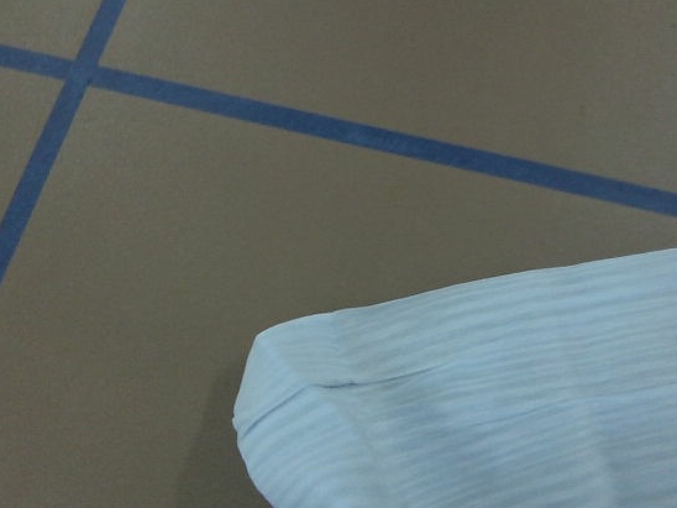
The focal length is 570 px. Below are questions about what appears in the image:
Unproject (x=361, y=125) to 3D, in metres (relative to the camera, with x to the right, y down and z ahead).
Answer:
(0.009, -0.052, 0.234)

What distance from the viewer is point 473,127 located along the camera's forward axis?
233 millimetres

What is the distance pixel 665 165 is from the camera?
8.93 inches

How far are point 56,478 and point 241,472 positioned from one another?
0.063 metres

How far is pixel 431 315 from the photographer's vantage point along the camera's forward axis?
204 mm

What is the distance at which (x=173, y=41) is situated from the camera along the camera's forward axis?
24.7 centimetres

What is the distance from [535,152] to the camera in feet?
0.752

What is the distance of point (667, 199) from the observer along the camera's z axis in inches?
8.75

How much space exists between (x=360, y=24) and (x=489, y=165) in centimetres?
8.4

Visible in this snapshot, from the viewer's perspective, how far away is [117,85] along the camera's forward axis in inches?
9.49

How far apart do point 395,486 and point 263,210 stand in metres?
0.111

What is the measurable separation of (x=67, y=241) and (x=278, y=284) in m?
0.083

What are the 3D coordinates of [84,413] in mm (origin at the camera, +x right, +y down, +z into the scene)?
(-89, 56, 200)

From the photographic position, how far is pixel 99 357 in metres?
0.206

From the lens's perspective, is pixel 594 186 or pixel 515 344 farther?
pixel 594 186

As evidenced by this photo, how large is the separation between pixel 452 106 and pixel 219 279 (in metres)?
0.117

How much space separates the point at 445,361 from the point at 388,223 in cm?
5.7

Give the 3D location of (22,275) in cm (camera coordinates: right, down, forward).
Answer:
(-11.9, 0.8, 21.6)

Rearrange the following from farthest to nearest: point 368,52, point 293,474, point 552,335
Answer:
point 368,52 > point 552,335 > point 293,474

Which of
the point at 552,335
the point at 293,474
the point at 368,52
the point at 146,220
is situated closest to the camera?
the point at 293,474

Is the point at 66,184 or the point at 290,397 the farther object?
the point at 66,184

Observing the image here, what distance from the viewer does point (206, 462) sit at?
0.639ft

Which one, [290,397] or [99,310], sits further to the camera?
[99,310]
